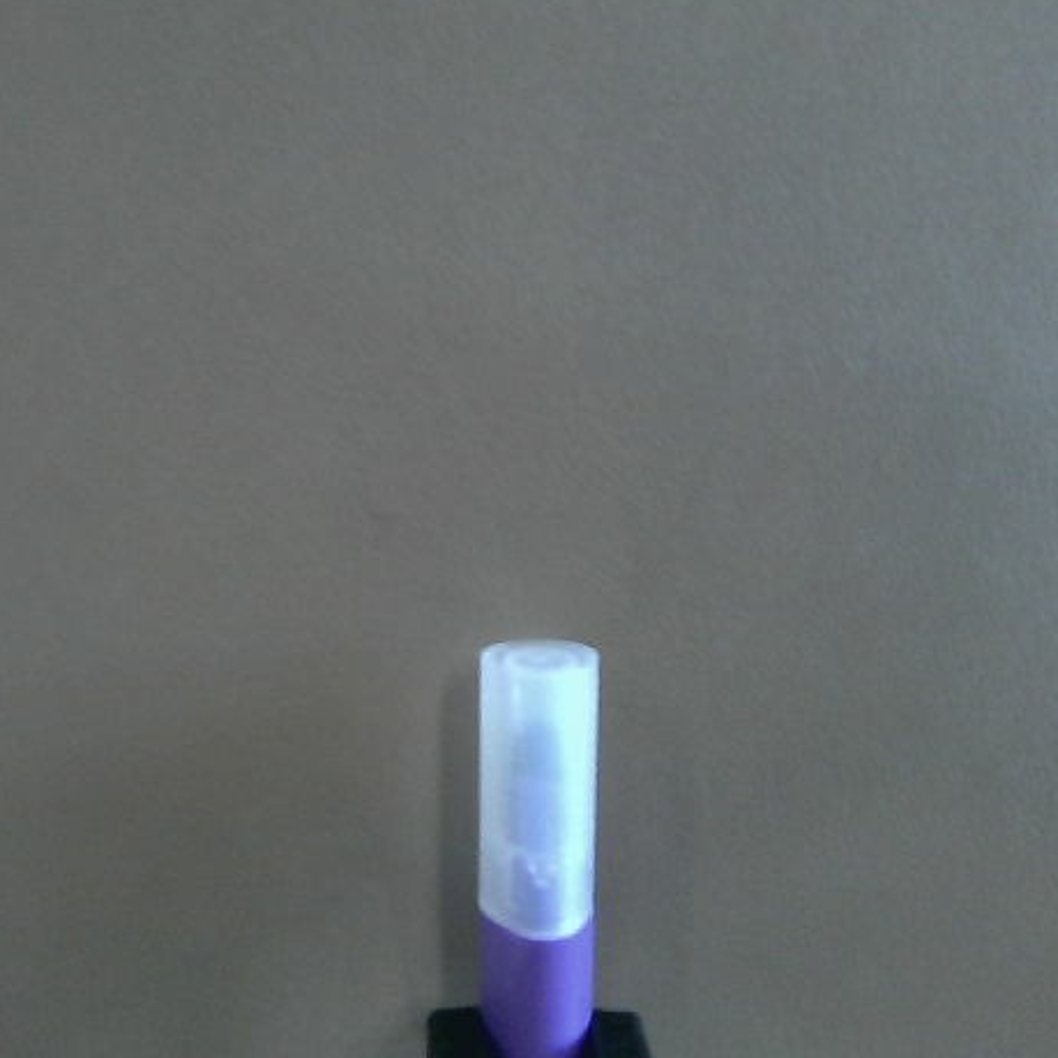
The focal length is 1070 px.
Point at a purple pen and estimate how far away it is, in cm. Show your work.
Position in the image: (540, 683)
Endpoints: (480, 849), (593, 849)
Size in pixels = 593 − 480 = 113 px
True size ≈ 1.5 cm
Distance = focal length × true size ÷ size in pixels = 1070 × 1.5 ÷ 113 = 14.2 cm
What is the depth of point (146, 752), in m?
0.154
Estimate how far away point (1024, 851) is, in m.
0.163
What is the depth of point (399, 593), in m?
0.152
